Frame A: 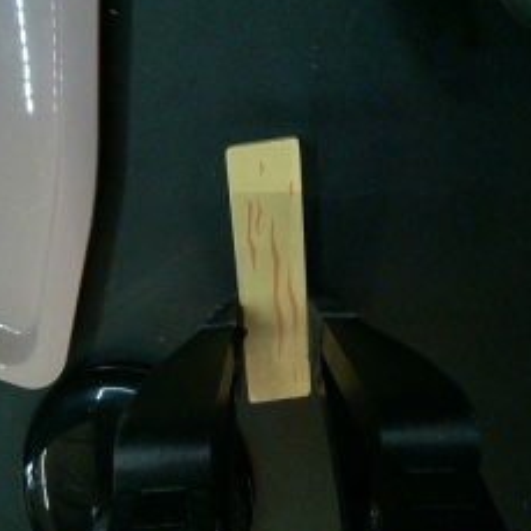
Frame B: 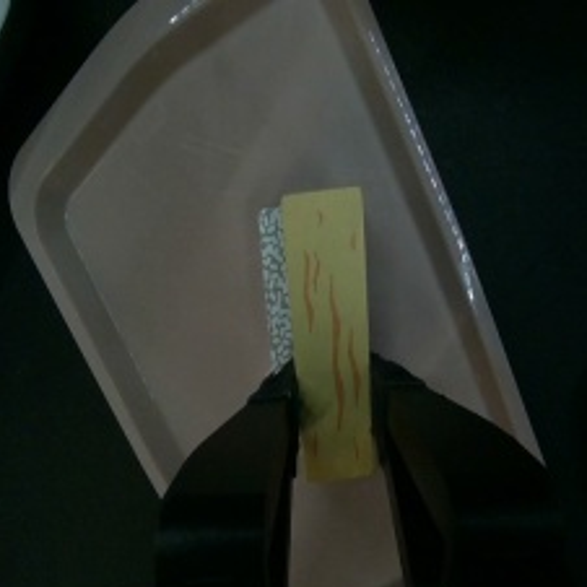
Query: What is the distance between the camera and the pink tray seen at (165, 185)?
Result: approx. 16.0 centimetres
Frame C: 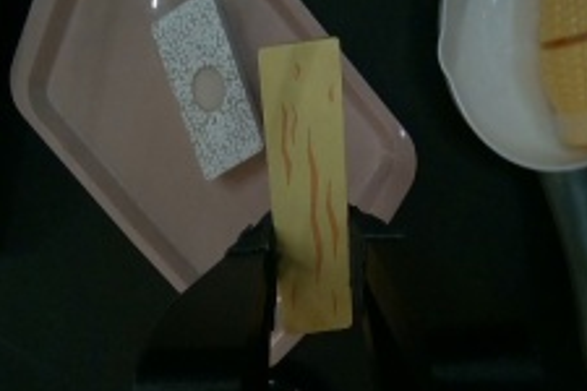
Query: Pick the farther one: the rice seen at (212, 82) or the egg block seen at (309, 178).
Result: the rice
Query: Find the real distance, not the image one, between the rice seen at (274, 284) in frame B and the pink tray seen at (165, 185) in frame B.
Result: approx. 5.7 centimetres
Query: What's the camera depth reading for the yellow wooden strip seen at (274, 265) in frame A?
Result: approx. 12.4 centimetres
